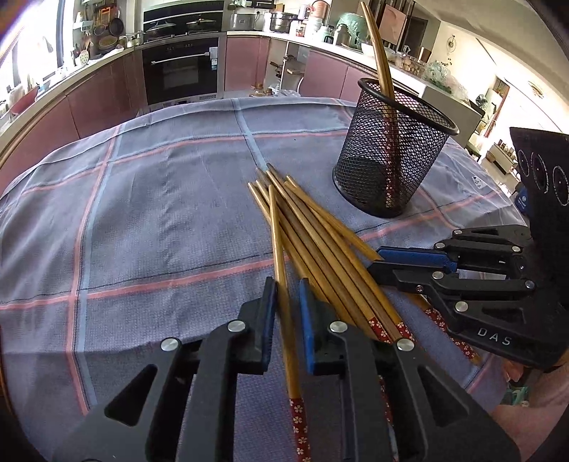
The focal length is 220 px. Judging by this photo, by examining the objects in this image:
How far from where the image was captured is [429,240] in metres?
0.17

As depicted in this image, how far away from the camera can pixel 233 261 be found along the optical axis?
0.13m

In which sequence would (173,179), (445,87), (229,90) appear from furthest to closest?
(229,90), (445,87), (173,179)

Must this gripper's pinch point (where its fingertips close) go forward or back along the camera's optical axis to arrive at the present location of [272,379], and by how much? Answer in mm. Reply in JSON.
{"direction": "back", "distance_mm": 36}

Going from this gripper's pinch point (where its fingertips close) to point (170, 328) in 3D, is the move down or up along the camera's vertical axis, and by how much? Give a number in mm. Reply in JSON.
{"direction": "down", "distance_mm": 20}

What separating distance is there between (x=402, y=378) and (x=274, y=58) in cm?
206.2

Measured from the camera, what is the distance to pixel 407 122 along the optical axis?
112 millimetres

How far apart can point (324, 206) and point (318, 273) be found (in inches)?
2.50

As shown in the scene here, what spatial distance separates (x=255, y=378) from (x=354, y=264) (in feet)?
0.30

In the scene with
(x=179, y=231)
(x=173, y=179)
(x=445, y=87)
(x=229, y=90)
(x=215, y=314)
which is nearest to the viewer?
(x=215, y=314)

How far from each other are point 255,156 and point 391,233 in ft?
0.46

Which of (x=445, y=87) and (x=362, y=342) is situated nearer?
(x=362, y=342)

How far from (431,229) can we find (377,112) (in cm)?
12.1

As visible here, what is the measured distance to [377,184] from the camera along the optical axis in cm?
15.8

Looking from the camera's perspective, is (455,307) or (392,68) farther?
(392,68)

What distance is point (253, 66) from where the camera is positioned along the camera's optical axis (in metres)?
1.76

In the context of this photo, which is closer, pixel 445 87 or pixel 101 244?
pixel 101 244

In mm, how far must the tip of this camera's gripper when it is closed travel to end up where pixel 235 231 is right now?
51

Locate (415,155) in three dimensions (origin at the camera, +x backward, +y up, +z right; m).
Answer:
(-0.128, 0.053, 0.091)

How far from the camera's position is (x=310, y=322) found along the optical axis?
3.25 inches

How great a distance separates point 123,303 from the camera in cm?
10.0

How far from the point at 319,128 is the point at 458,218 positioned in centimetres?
20.0

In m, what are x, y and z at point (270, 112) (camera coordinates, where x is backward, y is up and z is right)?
(-0.256, 0.152, -0.021)

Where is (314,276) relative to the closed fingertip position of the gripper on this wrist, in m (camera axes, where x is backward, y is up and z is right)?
(0.000, 0.006, 0.018)

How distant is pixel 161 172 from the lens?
0.555 ft

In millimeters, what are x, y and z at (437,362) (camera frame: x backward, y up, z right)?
(-102, -91, 104)

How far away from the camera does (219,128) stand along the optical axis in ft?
0.73
